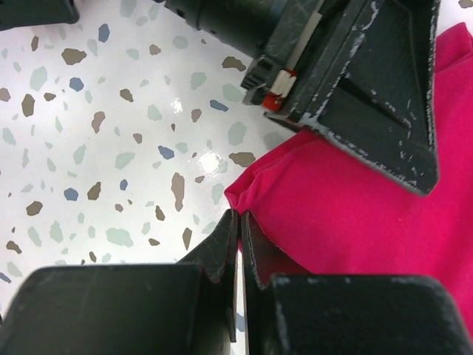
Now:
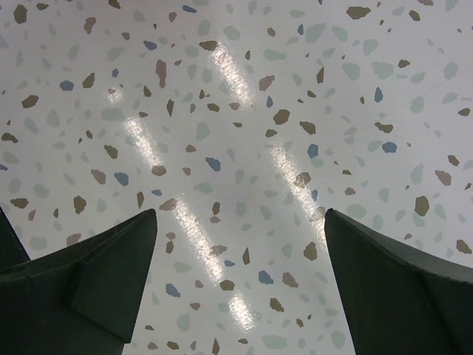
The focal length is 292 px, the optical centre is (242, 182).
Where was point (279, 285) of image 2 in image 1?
out of view
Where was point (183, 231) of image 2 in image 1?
out of view
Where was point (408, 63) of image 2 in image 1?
out of view
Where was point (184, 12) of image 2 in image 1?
[211, 109]
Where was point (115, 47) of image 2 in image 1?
[125, 152]
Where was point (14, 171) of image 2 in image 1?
[17, 285]
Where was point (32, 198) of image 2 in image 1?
hidden
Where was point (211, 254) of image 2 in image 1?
out of view
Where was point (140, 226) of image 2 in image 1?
on the gripper
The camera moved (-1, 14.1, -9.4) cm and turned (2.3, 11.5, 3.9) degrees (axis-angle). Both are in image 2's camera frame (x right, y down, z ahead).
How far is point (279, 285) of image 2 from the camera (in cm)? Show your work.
In image 1: out of view, so can't triangulate
Estimated depth ≈ 31.4 cm
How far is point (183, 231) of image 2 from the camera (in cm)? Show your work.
In image 1: out of view, so can't triangulate
Estimated depth ≈ 31.7 cm
